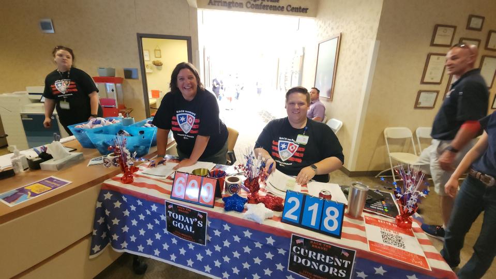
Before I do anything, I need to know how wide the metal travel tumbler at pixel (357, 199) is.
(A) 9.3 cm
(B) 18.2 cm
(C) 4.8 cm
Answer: (A) 9.3 cm
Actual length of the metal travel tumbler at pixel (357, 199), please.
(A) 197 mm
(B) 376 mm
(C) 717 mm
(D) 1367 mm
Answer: (A) 197 mm
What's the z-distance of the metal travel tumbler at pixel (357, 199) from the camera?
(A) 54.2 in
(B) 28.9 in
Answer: (A) 54.2 in
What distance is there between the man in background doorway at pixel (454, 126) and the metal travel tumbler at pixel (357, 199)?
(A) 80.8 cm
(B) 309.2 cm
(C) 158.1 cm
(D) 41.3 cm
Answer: (C) 158.1 cm
